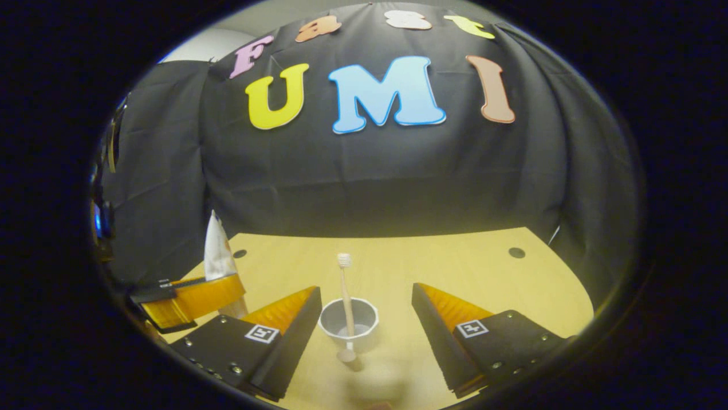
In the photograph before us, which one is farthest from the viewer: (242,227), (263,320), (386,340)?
(242,227)

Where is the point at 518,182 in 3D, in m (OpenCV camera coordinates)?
(0.540, -0.096, 0.471)

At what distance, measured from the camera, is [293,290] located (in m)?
0.34

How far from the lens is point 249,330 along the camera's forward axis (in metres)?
0.06

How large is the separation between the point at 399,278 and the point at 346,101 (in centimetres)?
62.9

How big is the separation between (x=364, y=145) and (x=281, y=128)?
35.0 centimetres

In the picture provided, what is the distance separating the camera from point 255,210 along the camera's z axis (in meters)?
0.73

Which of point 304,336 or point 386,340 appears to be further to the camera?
point 386,340

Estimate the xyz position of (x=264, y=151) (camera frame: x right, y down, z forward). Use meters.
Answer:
(-0.405, -0.253, 0.648)

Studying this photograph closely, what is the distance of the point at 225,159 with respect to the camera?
692mm

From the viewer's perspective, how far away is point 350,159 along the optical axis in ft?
1.94

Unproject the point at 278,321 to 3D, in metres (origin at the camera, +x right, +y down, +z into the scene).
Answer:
(-0.053, 0.081, 0.083)

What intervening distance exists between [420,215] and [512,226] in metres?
0.38

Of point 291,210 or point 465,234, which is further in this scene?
point 291,210

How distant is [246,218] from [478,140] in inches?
40.05

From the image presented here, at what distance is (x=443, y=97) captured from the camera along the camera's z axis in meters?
0.45

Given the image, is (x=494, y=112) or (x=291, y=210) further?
(x=291, y=210)

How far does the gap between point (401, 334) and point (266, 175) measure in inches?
29.29

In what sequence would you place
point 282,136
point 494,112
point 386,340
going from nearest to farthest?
point 386,340 < point 494,112 < point 282,136

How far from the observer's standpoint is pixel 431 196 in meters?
0.56

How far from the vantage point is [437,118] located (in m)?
0.48

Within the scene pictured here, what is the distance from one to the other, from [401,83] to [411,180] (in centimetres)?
37.9

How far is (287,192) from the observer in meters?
0.67
